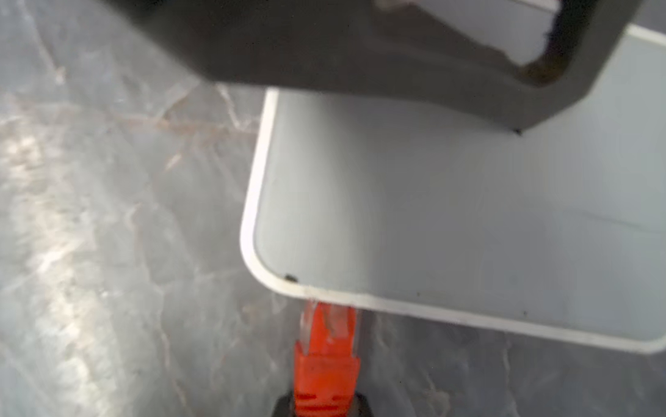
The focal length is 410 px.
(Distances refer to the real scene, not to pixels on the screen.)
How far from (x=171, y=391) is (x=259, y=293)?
0.028 meters

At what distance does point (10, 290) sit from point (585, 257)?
12.5cm

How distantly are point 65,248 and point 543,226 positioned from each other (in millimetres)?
105

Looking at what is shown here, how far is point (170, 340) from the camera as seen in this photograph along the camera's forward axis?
0.096m

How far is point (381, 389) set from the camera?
0.107 metres

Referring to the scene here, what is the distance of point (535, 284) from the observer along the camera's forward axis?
9.0cm

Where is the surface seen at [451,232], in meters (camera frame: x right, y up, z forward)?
(0.024, -0.004, 0.087)

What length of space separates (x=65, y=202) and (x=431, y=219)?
0.263 ft

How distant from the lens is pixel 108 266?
0.092 m

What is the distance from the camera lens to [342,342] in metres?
0.092

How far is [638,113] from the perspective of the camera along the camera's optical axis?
96 millimetres

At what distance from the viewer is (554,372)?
0.387ft

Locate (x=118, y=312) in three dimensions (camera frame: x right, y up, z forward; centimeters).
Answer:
(-4.9, -2.2, 9.3)

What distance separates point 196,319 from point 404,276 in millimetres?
49

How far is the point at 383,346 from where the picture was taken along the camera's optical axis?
107 millimetres

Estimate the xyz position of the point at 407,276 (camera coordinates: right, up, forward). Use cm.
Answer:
(1.5, -1.3, 8.6)

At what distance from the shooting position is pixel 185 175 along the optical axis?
95 millimetres

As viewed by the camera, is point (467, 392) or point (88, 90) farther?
point (467, 392)

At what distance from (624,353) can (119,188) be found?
140 millimetres

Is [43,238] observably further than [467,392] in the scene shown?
No
